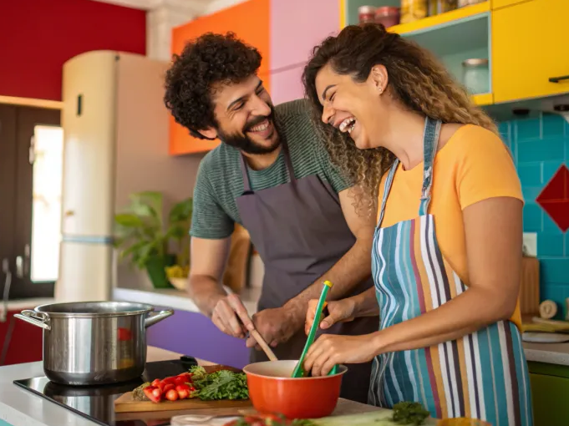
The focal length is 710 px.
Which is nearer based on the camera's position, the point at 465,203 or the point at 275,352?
the point at 465,203

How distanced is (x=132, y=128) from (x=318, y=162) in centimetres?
234

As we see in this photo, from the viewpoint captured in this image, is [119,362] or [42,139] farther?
[42,139]

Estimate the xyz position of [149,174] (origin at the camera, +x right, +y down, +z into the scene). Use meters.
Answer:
(-0.78, -0.22, 4.10)

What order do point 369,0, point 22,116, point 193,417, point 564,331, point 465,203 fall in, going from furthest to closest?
point 22,116 > point 369,0 > point 564,331 > point 465,203 > point 193,417

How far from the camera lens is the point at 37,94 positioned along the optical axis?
14.1 feet

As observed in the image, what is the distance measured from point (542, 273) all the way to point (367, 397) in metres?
1.27

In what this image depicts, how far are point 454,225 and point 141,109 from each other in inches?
118

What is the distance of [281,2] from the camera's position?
344cm

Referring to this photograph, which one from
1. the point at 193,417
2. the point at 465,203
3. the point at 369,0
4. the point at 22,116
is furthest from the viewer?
the point at 22,116

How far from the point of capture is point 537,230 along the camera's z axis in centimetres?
279

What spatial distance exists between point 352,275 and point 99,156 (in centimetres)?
254

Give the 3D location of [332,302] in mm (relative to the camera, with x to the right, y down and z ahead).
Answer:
(108, 203, 1611)

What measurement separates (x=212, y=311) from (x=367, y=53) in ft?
2.60

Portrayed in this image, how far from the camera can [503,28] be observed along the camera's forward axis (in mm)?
2470

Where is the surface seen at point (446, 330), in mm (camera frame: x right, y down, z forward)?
(284, 206, 1246)

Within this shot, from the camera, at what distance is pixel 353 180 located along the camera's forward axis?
1.75 m

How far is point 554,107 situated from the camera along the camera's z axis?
260 cm

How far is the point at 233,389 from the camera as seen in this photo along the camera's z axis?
1306 millimetres

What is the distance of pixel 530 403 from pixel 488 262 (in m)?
0.38

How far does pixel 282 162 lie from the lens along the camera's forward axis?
196 cm

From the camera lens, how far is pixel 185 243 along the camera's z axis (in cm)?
414

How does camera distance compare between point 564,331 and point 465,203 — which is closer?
point 465,203
